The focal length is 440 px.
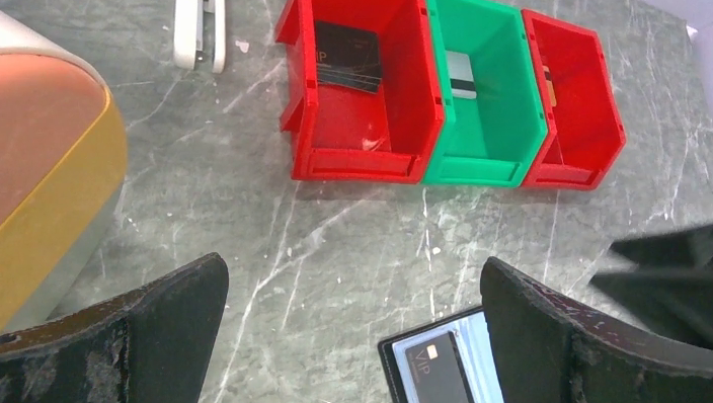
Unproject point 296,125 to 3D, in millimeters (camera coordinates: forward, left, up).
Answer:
(372, 50, 64)

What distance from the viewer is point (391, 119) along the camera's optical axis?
430 mm

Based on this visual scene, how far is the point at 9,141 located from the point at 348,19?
0.353 metres

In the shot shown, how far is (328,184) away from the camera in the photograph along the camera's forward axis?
39.5 centimetres

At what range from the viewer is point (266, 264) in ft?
1.156

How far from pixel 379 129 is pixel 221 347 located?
243 mm

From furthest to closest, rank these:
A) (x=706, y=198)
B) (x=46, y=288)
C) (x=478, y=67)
(x=706, y=198) > (x=478, y=67) > (x=46, y=288)

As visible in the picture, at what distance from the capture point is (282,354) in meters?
0.338

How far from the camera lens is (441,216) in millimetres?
436

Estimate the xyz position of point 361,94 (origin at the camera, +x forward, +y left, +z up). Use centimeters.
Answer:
(43.4, -0.5, 10.5)

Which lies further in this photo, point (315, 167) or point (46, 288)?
point (315, 167)

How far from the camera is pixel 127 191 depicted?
326mm

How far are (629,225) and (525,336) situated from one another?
1.811 ft

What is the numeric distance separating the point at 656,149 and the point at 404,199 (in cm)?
45.6

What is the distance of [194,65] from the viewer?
374mm

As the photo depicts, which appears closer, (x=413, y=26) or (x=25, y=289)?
(x=25, y=289)

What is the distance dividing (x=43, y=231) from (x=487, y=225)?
0.385 m

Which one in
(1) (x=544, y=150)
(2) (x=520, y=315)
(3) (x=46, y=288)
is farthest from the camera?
(1) (x=544, y=150)

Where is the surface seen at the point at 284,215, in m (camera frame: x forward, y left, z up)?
(0.370, 0.060, -0.012)

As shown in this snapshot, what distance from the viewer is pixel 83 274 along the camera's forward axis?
30.0cm

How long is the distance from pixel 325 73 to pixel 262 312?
22.4 cm

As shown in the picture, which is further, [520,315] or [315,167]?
[315,167]

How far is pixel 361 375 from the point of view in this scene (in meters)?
0.359
